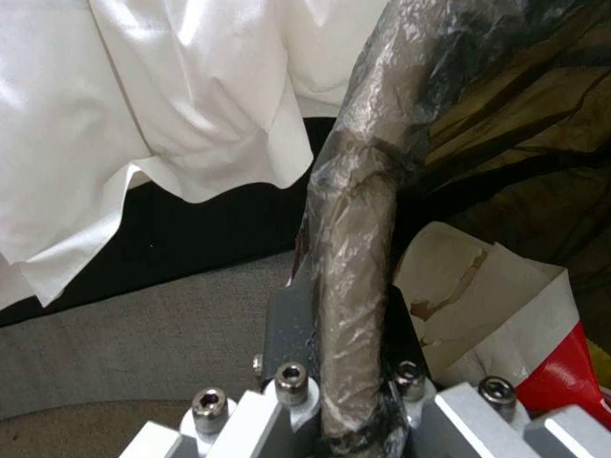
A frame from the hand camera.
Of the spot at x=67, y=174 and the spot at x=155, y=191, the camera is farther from the spot at x=155, y=191.
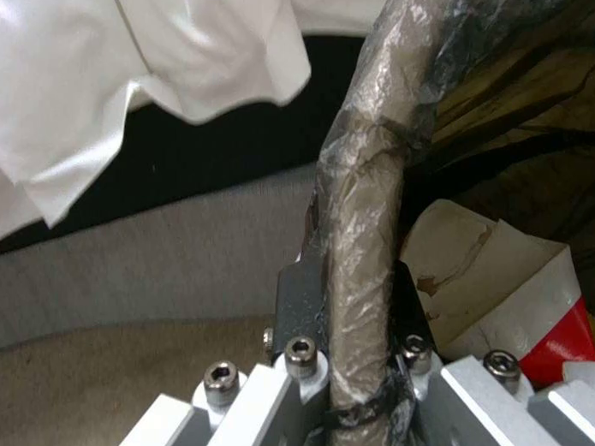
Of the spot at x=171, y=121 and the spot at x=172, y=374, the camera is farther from the spot at x=172, y=374.
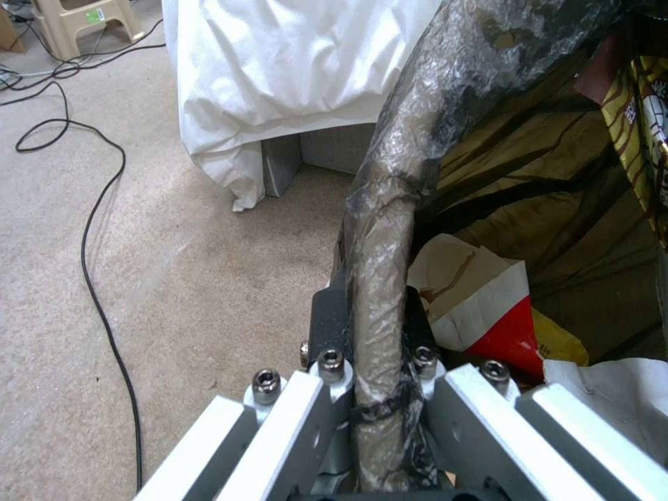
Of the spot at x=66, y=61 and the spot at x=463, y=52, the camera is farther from the spot at x=66, y=61.
